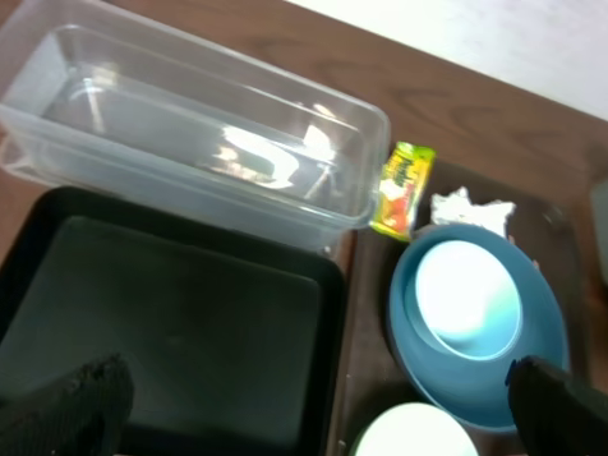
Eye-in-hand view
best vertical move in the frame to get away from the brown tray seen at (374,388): up
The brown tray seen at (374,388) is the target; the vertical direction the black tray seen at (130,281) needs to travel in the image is down.
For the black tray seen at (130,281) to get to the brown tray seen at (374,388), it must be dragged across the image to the right.
